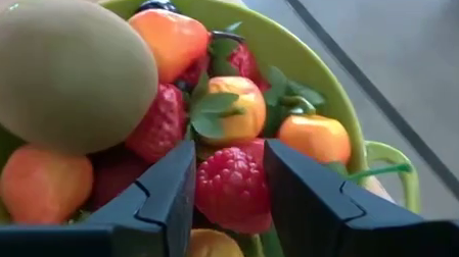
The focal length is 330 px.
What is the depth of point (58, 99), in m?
0.095
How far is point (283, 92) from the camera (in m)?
0.158
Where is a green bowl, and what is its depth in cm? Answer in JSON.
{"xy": [328, 72], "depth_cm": 16.1}
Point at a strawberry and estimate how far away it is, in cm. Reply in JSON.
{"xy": [157, 121], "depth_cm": 12.3}
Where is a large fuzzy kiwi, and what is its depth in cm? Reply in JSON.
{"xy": [63, 72], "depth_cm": 9.3}
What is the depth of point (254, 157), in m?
0.113
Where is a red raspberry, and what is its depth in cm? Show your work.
Position in the image: (231, 187)
Endpoints: (226, 147), (236, 232)
Size in the image = sqrt((236 - 226)^2 + (232 - 147)^2) = 86 px
Real size: about 2.7 cm
Distance = focal length * real size / size in the image = 330 * 2.7 / 86 = 10.4 cm
